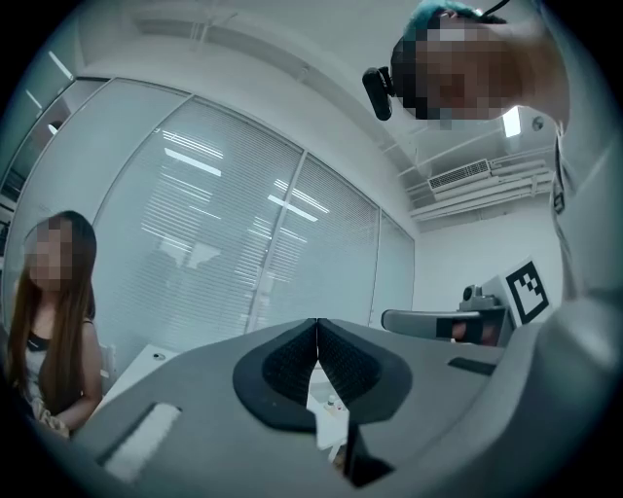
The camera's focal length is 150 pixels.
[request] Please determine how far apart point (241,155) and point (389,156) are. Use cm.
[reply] 231.2
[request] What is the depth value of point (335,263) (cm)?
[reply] 117.6
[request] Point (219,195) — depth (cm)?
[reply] 75.6
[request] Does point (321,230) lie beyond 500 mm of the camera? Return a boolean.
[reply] true
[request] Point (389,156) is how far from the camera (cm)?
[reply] 203.9
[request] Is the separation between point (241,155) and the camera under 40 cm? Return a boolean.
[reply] false
